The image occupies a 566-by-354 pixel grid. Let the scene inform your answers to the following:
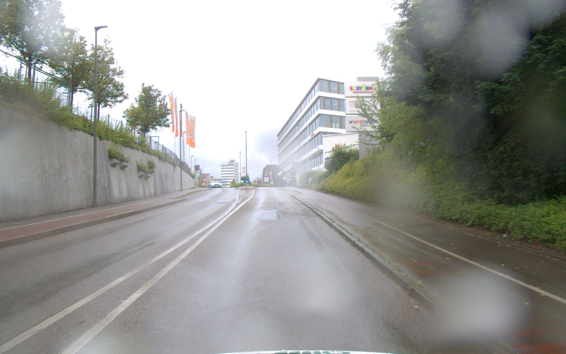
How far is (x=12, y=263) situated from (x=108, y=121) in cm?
1743

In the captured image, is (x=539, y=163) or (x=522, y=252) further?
(x=539, y=163)

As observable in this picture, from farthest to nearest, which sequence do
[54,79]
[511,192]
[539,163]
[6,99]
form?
[54,79] > [6,99] > [511,192] > [539,163]

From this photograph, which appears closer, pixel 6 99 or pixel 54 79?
pixel 6 99

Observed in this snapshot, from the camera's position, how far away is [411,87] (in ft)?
36.4

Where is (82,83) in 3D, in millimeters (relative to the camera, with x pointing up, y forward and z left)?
(5308, 29196, 12546)

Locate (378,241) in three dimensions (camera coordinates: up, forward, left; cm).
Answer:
(-136, 1008, -192)

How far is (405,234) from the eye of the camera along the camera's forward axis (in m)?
10.8

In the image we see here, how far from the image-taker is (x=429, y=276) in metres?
6.58

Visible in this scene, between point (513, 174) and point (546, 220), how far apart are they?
2180 millimetres

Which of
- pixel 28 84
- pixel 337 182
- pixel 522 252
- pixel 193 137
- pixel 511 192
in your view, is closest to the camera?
pixel 522 252

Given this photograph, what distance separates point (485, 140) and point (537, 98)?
69.9 inches

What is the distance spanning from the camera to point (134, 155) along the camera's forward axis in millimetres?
27877

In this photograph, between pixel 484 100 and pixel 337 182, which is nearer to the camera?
pixel 484 100

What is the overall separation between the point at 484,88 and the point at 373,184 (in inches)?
516

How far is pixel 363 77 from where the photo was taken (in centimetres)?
4162

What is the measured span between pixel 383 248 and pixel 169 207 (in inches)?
709

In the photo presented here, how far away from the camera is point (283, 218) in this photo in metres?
17.2

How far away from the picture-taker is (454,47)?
407 inches

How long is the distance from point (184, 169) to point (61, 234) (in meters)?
47.4

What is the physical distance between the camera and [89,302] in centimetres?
628

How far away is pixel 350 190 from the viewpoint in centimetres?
2861

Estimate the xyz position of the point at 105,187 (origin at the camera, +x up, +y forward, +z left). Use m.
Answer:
(-0.65, 24.01, 9.18)
